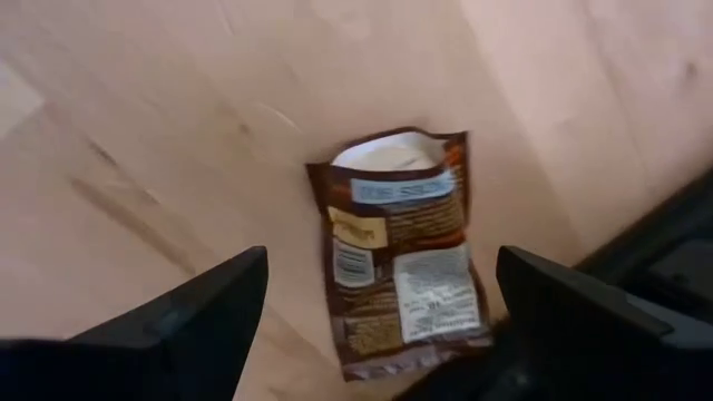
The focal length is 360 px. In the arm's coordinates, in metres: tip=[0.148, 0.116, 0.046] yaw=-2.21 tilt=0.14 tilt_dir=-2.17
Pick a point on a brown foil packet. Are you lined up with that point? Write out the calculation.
Brown foil packet: pixel (392, 191)
Spot straight below the gripper: (370, 212)
Gap right in the image ≈ 0.009 m
Gap up in the image ≈ 0.009 m
Image right, in the arm's axes = (cos(yaw), sin(yaw)) = (cos(-2.21), sin(-2.21)) = (-0.597, -0.803)
Image up, in the arm's axes = (-sin(yaw), cos(yaw)) = (0.803, -0.597)
Move = gap right * image right + gap up * image up = 0.009 * (-0.597, -0.803) + 0.009 * (0.803, -0.597) = (0.002, -0.013) m
New position = tip + move = (0.148, 0.116) + (0.002, -0.013) = (0.150, 0.103) m
Distance to move = sqrt(0.002^2 + (-0.013)^2) = 0.013 m
Lined up (within 0.02 m)? 0.013 < 0.02, so yes
